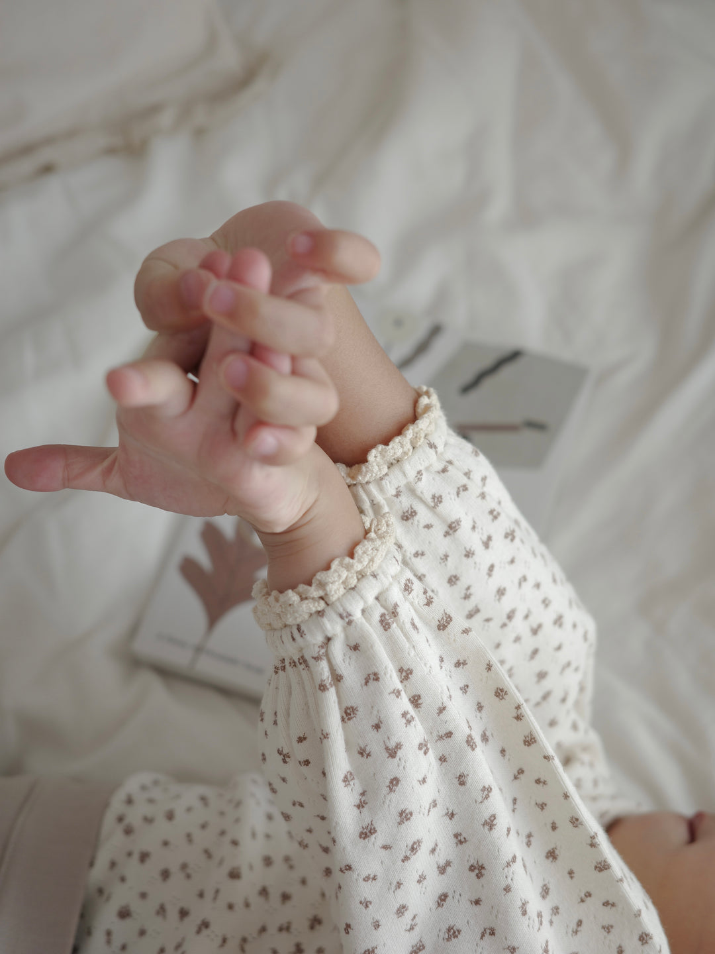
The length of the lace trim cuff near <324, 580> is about 4.9 cm.
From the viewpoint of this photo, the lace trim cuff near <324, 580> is 30.8 cm away.
